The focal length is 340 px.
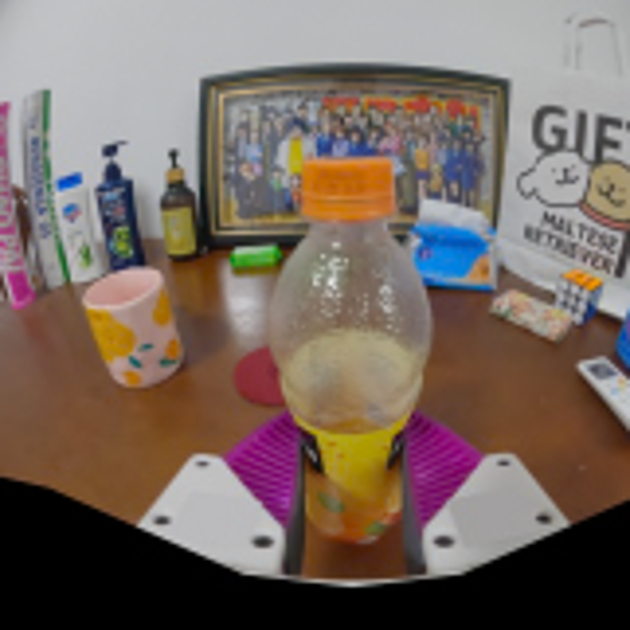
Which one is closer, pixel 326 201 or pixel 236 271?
pixel 326 201

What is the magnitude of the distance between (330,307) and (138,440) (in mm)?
265

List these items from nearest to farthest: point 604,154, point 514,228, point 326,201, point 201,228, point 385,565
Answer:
1. point 326,201
2. point 385,565
3. point 604,154
4. point 514,228
5. point 201,228

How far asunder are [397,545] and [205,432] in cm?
18.1

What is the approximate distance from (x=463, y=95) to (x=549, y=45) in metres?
0.302

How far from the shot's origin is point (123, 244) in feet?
1.827

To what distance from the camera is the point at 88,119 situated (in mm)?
646

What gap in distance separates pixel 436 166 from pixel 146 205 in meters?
0.684

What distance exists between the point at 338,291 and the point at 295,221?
581 mm

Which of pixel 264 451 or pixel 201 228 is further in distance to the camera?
pixel 201 228

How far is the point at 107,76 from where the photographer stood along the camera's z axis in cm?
58.6

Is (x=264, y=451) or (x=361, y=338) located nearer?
(x=361, y=338)

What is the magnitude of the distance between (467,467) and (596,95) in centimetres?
52.0

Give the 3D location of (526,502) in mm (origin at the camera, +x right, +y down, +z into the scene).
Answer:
(53, 52, 66)

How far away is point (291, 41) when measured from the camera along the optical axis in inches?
21.19

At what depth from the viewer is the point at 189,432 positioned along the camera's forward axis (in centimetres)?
27.5

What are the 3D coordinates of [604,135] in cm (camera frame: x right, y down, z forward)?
(39.4, -23.8, 28.7)

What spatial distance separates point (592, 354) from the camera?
0.307m

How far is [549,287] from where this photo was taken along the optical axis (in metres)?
0.449

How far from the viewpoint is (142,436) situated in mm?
267

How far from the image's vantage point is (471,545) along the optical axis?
2.28 inches

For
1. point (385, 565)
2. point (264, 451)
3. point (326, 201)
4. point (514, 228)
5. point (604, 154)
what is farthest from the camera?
point (514, 228)

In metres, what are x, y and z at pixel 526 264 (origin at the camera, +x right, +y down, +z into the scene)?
(0.346, -0.077, 0.481)
